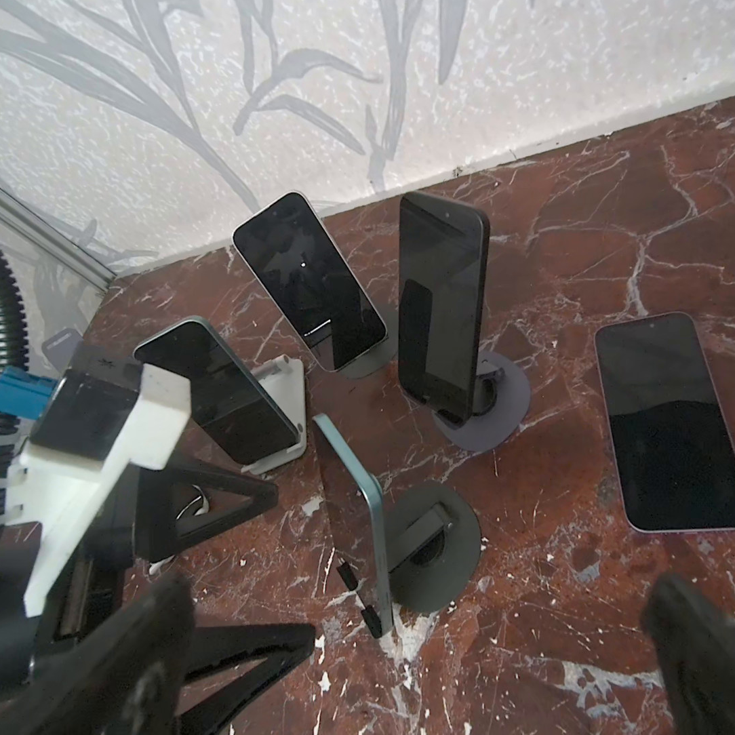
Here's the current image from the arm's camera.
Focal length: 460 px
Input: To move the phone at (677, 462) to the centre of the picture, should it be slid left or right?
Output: Left.
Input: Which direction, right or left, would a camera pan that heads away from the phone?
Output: Left.
